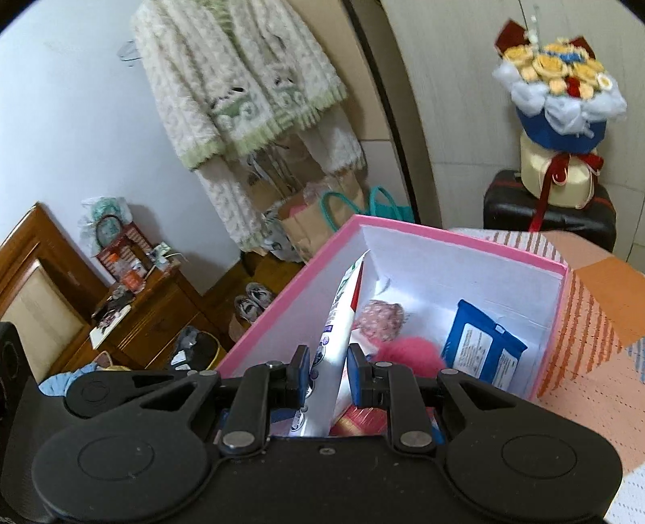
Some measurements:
1. Checking: how far is the spot at <496, 317> from my camera right now?
Looks like 10.1 in.
2. Using depth, how far is the spot at <349, 175> from the spot at <185, 340>?
I get 34.5 in.
3. What's the z-distance of the spot at <185, 340> from the camera?
The camera is 40.3 in from the spot at <185, 340>.
4. What's the depth to the spot at <330, 169>?
I'd estimate 43.0 in.
5. Depth-wise, which is further back, the spot at <510, 131> or the spot at <349, 175>?
The more distant is the spot at <349, 175>.
6. Camera distance of the spot at <138, 172>?
The spot at <138, 172> sits about 43.1 in away.
